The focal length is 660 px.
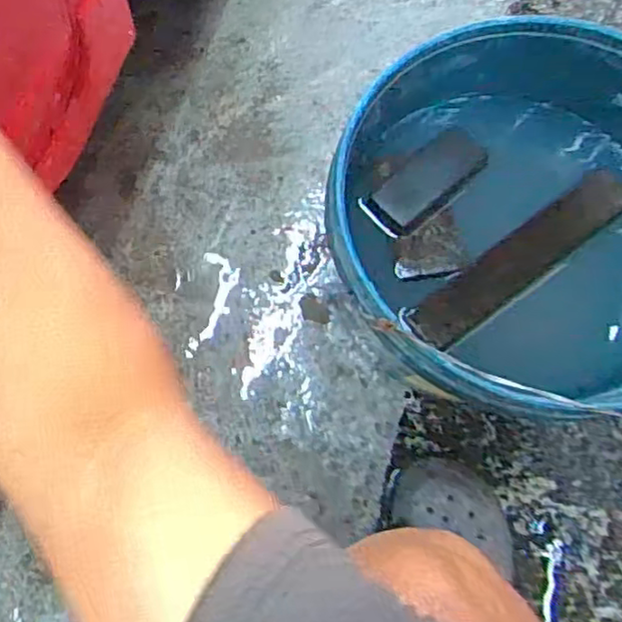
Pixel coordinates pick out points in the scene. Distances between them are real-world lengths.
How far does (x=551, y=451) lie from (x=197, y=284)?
439 mm

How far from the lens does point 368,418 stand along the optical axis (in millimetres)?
812

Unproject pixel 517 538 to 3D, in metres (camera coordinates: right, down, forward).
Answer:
(0.210, 0.237, 0.811)

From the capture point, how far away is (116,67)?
667 mm

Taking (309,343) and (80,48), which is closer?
(80,48)

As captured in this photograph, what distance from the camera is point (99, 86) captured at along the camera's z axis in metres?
0.644

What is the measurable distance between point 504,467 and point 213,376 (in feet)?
1.101

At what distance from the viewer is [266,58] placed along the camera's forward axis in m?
0.887

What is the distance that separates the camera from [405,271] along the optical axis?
62.9 centimetres

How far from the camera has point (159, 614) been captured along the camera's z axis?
0.280m

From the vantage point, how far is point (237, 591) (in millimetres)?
247

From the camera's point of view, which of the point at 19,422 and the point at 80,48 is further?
the point at 80,48

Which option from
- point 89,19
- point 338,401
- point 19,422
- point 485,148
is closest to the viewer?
point 19,422

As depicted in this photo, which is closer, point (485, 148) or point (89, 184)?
point (485, 148)

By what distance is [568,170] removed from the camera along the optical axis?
633 millimetres

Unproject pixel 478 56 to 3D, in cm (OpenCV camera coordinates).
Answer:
(14.4, -22.6, 58.9)

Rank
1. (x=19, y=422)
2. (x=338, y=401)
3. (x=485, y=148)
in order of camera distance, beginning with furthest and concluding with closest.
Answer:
1. (x=338, y=401)
2. (x=485, y=148)
3. (x=19, y=422)

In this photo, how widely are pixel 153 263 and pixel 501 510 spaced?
1.570 feet

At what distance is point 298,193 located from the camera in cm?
85.2

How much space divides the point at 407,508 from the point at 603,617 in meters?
0.229

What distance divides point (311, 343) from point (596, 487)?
0.338 metres

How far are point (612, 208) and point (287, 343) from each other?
368mm

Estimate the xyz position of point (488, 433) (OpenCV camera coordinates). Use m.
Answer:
(0.187, 0.129, 0.811)
